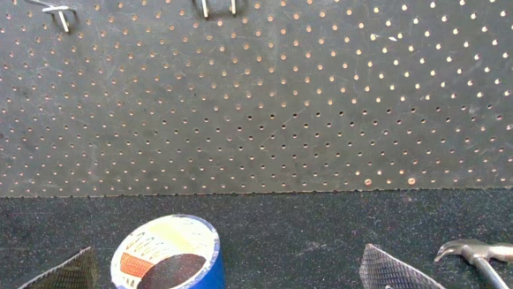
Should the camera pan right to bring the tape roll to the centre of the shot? no
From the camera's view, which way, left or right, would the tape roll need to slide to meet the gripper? right
